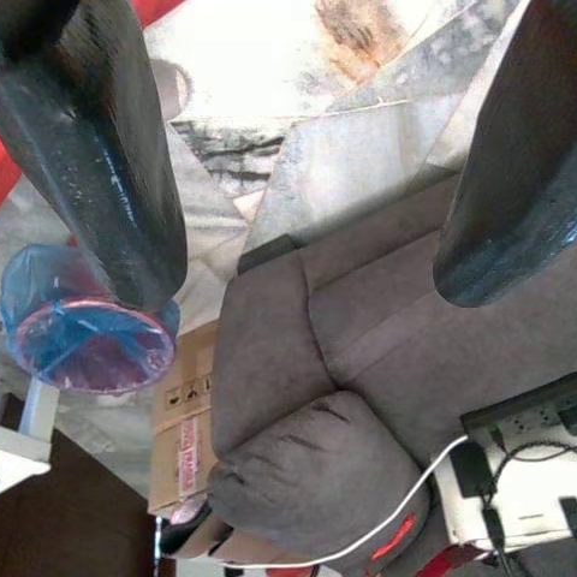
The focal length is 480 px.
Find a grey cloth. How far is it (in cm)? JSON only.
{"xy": [284, 486], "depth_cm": 67.5}
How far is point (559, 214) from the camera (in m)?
0.063
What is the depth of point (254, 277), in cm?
96.4
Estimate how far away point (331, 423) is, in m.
0.681
